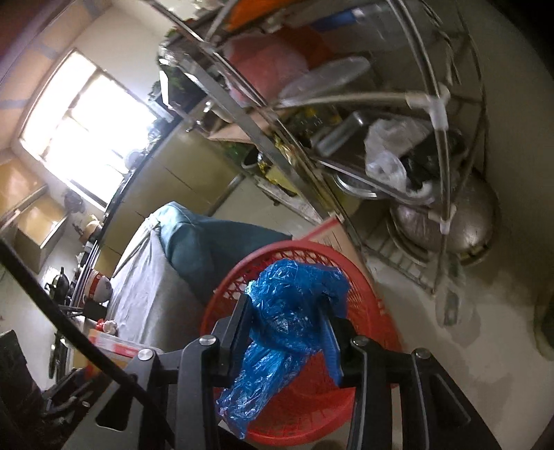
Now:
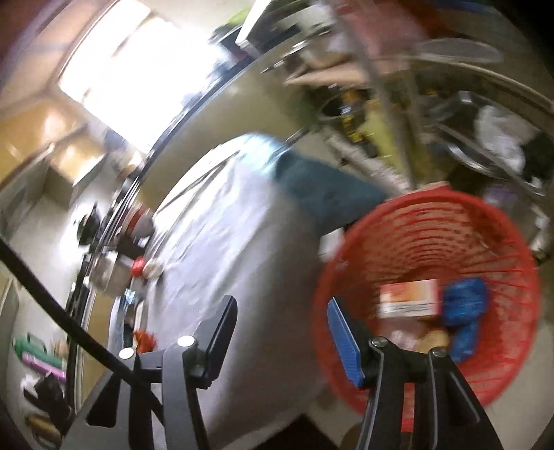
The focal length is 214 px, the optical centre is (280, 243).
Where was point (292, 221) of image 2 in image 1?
[174, 289]
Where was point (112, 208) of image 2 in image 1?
[77, 271]
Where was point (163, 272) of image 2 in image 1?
[117, 330]
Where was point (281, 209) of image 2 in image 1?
[168, 280]
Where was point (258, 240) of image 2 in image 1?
[155, 304]
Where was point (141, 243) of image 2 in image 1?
[103, 305]
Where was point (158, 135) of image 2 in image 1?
[111, 197]
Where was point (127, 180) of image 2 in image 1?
[88, 242]
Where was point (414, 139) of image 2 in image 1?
[310, 177]
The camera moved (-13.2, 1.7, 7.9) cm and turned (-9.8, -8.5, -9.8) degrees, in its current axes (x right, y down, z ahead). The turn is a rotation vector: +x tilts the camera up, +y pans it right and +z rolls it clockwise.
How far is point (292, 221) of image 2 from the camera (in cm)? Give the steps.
In image 1: (174, 289)
Lens distortion: too large to triangulate
Depth by eye ≈ 23.3 cm
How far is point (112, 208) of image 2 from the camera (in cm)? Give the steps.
In image 1: (77, 271)
Lens distortion: too large to triangulate
Depth by eye ≈ 136.3 cm
